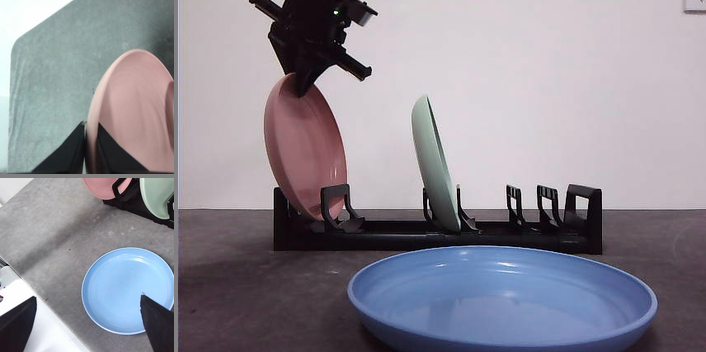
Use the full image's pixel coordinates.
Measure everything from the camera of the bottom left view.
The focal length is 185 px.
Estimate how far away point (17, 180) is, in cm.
151.0
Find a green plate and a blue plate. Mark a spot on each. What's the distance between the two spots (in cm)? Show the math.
Green plate: at (165, 184), depth ~ 44.0 cm
Blue plate: at (128, 290), depth ~ 41.0 cm
Gap across the image ~ 26.5 cm
Depth gap = 44.0 - 41.0 = 3.0 cm
Straight-line distance = sqrt(gap across the image**2 + depth gap**2) = sqrt(26.5**2 + 3.0**2) = 26.7 cm
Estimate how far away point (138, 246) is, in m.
0.474
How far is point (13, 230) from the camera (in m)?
0.704
